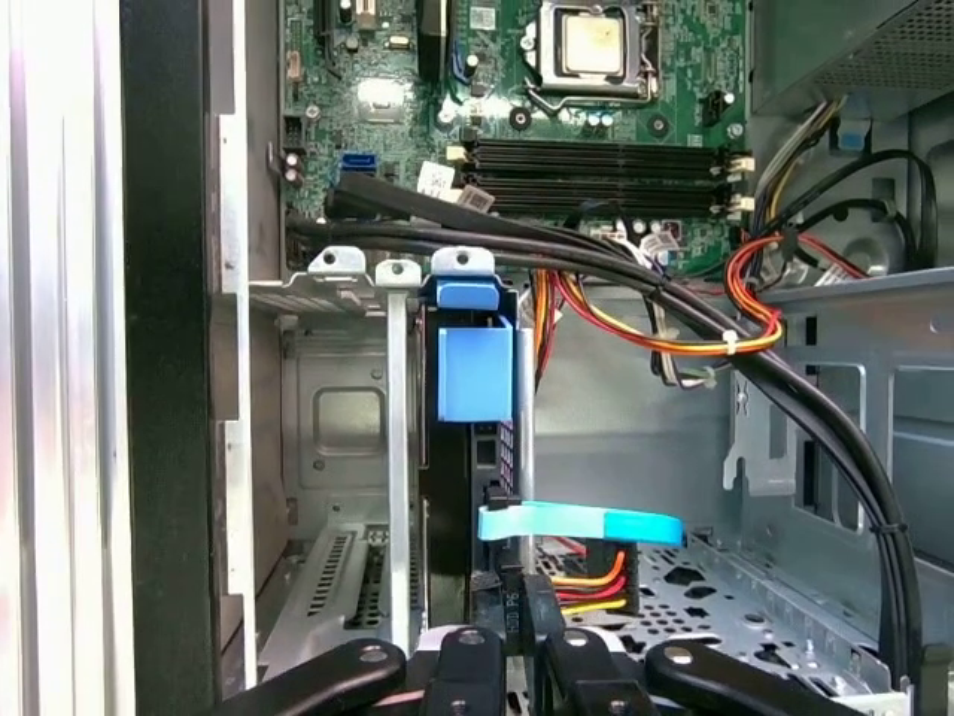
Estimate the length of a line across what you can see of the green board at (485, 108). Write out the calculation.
Actual size ≈ 24.3 cm
Opposite edges: (283, 108), (743, 108)
Size in the image = 743 - 283 = 460 px
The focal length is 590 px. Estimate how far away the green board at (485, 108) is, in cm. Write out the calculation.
Distance from the camera = focal length × actual size / size in the image = 590 × 24.3 / 460 = 31.2 cm
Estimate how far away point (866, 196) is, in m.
0.336
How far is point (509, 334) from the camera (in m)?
0.166
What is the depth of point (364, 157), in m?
0.293
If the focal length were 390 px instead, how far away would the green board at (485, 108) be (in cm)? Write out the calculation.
Distance from the camera = focal length × actual size / size in the image = 390 × 24.3 / 460 = 20.6 cm
